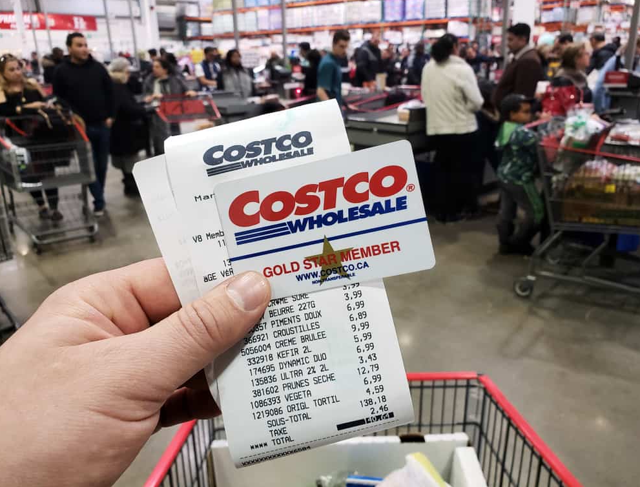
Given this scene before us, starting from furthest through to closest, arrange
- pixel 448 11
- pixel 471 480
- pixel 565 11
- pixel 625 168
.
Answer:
pixel 565 11 > pixel 448 11 > pixel 625 168 > pixel 471 480

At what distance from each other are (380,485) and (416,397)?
1.28 metres

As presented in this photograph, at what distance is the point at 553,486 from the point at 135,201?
5022 millimetres

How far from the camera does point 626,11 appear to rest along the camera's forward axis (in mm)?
9198

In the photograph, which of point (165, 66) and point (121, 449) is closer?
point (121, 449)

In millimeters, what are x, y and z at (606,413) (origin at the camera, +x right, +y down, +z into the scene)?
(1273, 757, 2305)

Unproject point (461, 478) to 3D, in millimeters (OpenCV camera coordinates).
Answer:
(352, 584, 1289)

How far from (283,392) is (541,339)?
8.42ft

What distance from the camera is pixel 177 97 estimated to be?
5.88m

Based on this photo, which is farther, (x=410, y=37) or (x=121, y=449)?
(x=410, y=37)

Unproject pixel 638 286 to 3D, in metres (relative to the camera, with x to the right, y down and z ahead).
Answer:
(2.02, 0.27, 3.29)

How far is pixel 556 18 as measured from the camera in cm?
979

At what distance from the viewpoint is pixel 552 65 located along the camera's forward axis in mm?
7134

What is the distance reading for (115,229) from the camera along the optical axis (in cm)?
487

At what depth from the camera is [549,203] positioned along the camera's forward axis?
3.23m

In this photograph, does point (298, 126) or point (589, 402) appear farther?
point (589, 402)

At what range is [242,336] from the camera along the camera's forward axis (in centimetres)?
71

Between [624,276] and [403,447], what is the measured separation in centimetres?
290

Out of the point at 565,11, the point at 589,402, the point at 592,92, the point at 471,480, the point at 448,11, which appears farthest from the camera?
the point at 565,11

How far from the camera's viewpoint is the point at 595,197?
310cm

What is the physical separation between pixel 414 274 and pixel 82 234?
298 centimetres

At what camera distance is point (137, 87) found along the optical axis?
8.65 m

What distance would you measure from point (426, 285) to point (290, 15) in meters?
9.65
